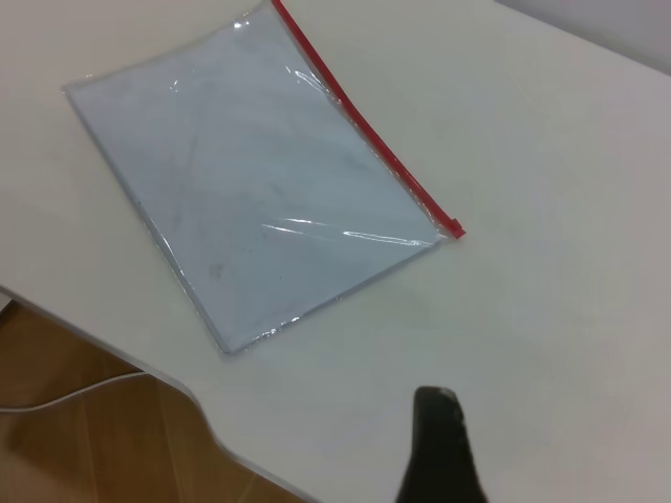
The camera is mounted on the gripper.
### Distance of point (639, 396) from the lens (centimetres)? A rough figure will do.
Somewhere near 51 cm.

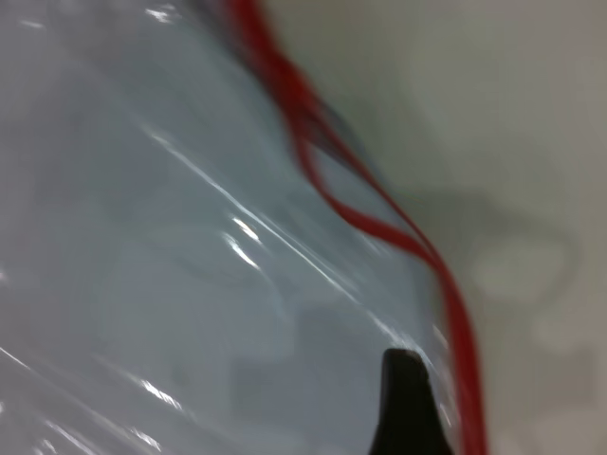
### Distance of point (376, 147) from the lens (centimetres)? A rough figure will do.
Somewhere near 25 cm.

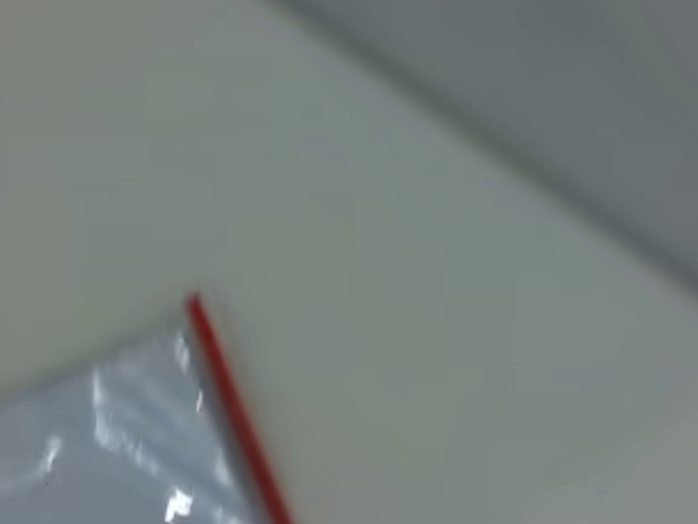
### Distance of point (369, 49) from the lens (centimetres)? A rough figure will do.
Somewhere near 82 cm.

